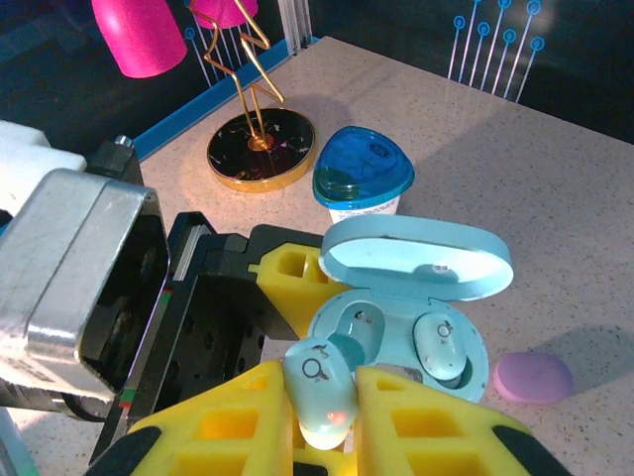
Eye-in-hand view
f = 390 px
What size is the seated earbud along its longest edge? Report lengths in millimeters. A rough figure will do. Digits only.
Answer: 22
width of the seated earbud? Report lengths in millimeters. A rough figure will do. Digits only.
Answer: 14
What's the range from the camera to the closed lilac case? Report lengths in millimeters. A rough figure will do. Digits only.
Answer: 320
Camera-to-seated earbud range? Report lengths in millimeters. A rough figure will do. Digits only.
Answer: 120
